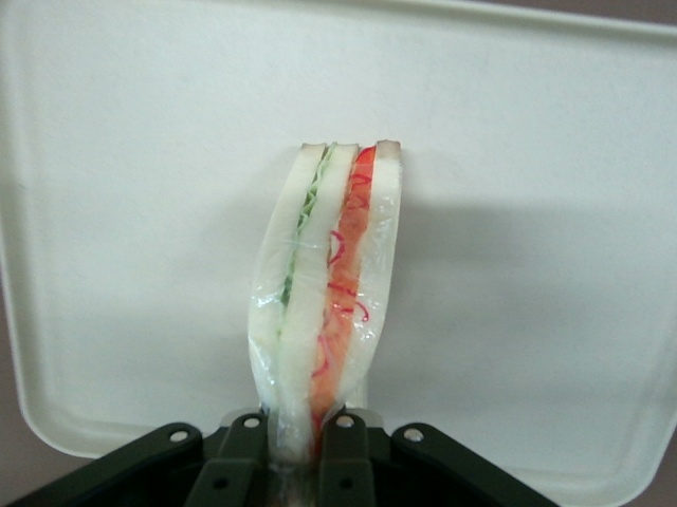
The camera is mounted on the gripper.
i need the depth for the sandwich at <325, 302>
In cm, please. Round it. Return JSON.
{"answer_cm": 13}
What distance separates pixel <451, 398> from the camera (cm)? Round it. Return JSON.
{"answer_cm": 24}
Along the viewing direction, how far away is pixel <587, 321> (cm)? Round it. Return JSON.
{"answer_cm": 22}
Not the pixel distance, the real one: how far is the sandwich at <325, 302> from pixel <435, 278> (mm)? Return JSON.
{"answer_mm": 106}
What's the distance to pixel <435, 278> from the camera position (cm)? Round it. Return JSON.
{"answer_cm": 22}
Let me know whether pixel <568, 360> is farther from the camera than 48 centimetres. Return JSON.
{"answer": false}
